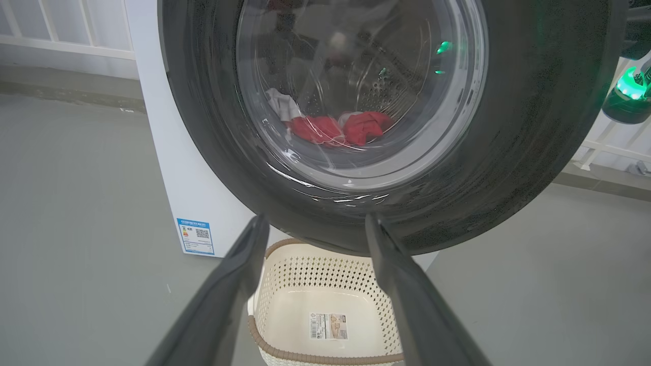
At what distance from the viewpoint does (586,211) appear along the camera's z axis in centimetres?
124.0

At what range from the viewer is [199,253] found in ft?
1.868

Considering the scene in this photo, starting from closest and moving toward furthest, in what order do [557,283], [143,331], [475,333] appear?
[143,331]
[475,333]
[557,283]

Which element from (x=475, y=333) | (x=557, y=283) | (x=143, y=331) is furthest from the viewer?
(x=557, y=283)

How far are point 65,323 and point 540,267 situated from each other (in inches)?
50.89

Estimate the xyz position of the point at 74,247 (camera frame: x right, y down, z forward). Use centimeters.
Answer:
(-55.9, 11.5, 52.9)

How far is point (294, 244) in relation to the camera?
0.516 m

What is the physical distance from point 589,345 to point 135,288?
3.716ft

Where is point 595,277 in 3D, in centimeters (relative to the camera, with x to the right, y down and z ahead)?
(99.5, 29.9, 86.7)

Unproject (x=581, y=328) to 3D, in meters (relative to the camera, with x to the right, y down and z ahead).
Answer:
(0.731, 0.378, 0.671)

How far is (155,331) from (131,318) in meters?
0.054

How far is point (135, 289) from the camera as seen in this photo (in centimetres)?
49.4

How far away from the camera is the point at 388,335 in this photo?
0.523 metres

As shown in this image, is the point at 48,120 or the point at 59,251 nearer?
the point at 59,251

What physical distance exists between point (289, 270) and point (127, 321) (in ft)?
1.020

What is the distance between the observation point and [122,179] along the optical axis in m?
0.721

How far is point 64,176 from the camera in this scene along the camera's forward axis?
683mm

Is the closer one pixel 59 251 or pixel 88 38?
pixel 59 251

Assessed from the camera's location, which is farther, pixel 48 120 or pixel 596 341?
pixel 48 120

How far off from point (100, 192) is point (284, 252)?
1.866 feet

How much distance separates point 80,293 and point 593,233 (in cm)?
184.5

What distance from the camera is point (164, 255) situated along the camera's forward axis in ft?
1.858

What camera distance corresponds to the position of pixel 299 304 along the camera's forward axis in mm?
552
